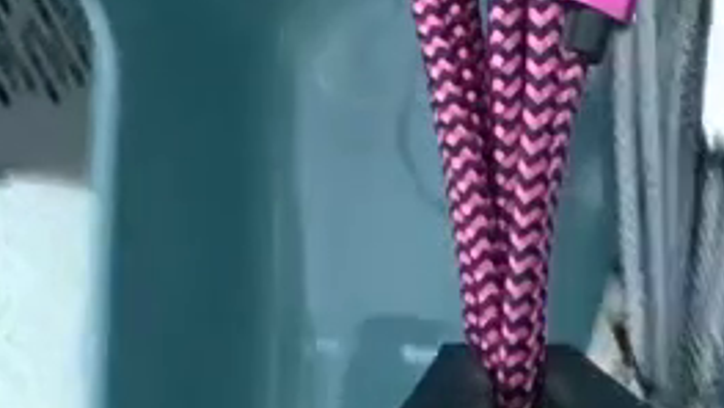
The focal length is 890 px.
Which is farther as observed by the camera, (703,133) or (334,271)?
(334,271)

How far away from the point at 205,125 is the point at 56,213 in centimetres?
102.3

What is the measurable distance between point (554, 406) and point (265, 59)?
9.4 cm

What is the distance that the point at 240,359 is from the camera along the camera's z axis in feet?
0.524

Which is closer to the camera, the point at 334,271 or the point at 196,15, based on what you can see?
the point at 196,15

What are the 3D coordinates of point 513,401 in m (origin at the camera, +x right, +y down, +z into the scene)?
(0.016, 0.021, 0.092)

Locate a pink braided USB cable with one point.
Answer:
(485, 48)

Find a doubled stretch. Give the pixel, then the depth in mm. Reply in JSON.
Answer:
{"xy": [494, 282], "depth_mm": 94}

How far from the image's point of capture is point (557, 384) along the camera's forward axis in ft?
0.299

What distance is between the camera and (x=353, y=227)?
0.164m

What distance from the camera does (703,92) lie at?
134mm

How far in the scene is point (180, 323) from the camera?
0.478 ft

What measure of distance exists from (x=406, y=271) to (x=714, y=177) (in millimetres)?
56

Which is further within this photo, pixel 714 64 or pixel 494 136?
pixel 714 64

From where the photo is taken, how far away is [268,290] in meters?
0.165

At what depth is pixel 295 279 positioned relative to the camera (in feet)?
0.544

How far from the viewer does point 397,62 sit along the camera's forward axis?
0.163 m

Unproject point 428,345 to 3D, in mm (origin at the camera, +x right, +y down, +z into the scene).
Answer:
(12, 26, 160)

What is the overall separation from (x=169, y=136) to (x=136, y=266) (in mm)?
21
